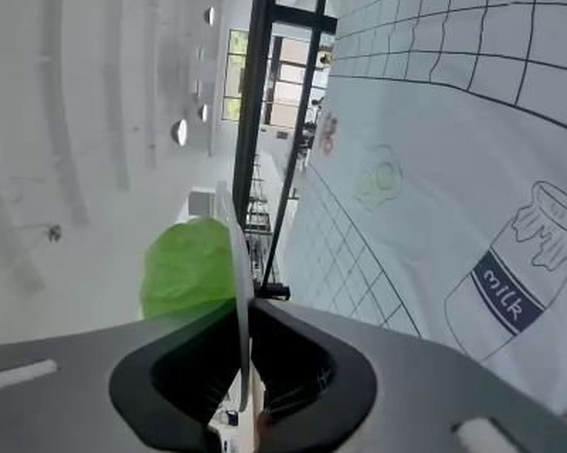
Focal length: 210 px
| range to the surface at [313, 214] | 690 mm |
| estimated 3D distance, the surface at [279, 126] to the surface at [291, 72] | 1574 mm |
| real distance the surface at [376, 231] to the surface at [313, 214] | 315 mm |
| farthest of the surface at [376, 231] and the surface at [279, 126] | The surface at [279, 126] |
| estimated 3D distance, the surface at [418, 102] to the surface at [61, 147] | 3678 mm |
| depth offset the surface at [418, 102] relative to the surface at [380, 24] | -41 mm |
